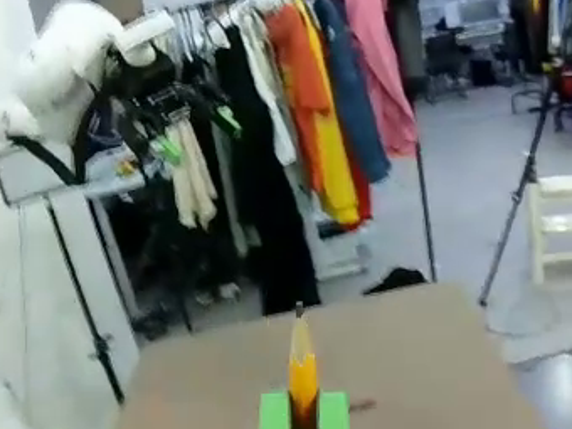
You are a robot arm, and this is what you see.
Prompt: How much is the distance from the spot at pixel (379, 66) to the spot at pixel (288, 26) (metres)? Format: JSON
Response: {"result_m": 0.33}

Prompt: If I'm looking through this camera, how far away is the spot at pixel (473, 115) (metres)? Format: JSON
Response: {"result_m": 5.99}

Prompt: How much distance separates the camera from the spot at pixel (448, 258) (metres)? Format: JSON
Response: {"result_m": 3.16}

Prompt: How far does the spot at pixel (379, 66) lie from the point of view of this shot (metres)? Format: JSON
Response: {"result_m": 1.99}

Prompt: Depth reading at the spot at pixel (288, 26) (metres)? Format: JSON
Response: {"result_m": 1.95}

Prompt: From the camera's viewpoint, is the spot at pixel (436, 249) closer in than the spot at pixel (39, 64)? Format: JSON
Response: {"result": false}

